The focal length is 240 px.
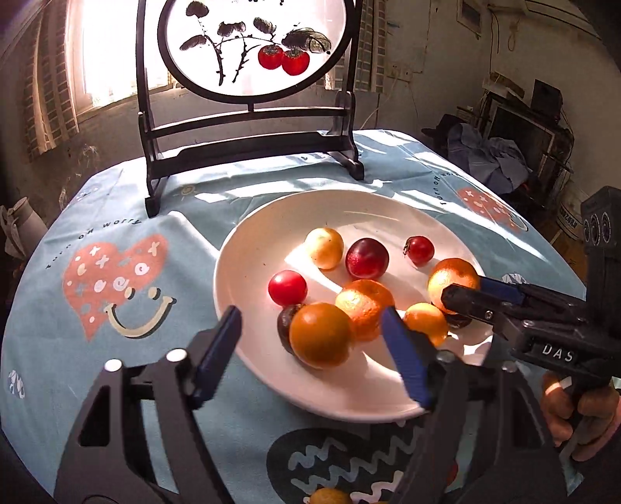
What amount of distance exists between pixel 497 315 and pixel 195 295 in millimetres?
235

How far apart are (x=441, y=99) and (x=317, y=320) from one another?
1.470m

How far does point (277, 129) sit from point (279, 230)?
0.830 metres

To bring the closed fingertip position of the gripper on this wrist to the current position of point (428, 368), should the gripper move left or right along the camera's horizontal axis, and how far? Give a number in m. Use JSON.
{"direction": "right", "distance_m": 0.040}

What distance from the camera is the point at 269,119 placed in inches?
34.73

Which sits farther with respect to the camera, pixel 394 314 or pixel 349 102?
pixel 349 102

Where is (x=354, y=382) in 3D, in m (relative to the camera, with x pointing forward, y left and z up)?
(0.146, -0.031, -0.096)

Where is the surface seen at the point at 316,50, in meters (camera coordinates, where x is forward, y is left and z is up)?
(0.271, -0.009, 0.295)

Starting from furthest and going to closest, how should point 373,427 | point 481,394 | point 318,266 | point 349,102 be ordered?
1. point 349,102
2. point 318,266
3. point 373,427
4. point 481,394

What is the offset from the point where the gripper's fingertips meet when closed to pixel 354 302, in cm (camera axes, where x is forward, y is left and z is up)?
(2.6, -3.0, -0.4)

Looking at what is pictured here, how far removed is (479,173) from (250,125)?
3.240ft

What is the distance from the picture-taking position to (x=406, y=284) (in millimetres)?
220

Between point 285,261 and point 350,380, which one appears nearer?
point 350,380

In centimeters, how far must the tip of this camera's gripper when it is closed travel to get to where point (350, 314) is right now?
3.8

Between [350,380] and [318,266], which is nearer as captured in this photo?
[350,380]

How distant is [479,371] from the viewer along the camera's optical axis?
2.41 inches

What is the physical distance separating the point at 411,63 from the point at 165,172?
1236mm

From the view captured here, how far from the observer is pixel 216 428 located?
117 mm

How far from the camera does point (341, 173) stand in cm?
40.2

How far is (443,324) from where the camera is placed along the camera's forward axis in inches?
5.94

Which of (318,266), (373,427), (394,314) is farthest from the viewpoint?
(318,266)

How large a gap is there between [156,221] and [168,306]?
138 millimetres

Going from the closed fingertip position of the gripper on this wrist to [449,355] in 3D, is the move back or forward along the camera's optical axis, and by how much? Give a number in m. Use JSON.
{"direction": "back", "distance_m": 0.061}

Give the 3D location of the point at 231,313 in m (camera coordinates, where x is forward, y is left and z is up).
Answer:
(0.099, 0.035, -0.030)

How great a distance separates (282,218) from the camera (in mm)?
259

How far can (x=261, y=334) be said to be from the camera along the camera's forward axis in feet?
0.538

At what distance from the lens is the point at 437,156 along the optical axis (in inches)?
19.25
